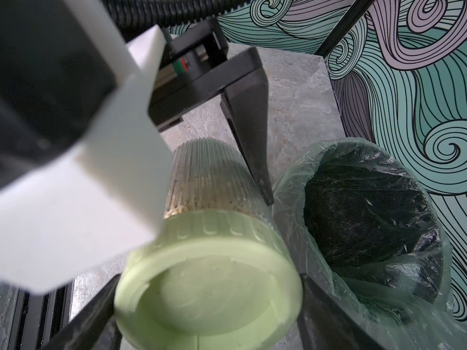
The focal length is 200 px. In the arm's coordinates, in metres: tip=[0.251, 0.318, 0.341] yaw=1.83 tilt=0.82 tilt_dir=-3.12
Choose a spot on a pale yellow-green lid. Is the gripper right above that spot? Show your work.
Pale yellow-green lid: pixel (210, 290)
Spot straight below the gripper: (209, 284)
Gap right in the image ~ 0.000 m
Gap up in the image ~ -0.001 m
Image right, in the arm's axes = (cos(yaw), sin(yaw)) = (cos(1.83), sin(1.83)) = (-0.256, 0.967)
Image up, in the arm's axes = (-sin(yaw), cos(yaw)) = (-0.967, -0.256)
Move = gap right * image right + gap up * image up = 0.000 * (-0.256, 0.967) + (-0.001) * (-0.967, -0.256) = (0.001, 0.000) m
Goal = tip + move = (0.251, 0.318) + (0.001, 0.000) = (0.252, 0.318) m
Length of the move = sqrt(0.001**2 + 0.000**2) = 0.001 m
Lined up (within 0.02 m)? 0.001 < 0.02, so yes
